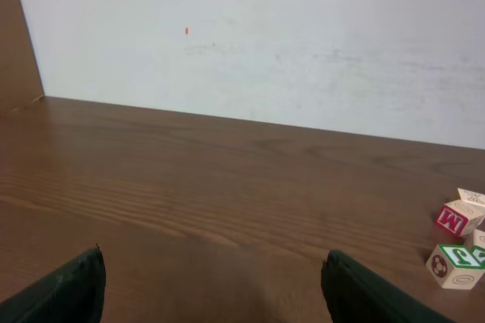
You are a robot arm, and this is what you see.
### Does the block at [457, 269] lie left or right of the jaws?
right

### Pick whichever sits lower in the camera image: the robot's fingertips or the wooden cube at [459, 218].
the robot's fingertips

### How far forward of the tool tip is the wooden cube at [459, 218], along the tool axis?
20.4 cm

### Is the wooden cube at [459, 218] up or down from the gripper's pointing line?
down

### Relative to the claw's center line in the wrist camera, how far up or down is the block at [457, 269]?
13.9 cm down

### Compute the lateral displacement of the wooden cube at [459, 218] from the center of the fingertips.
28.4 cm right

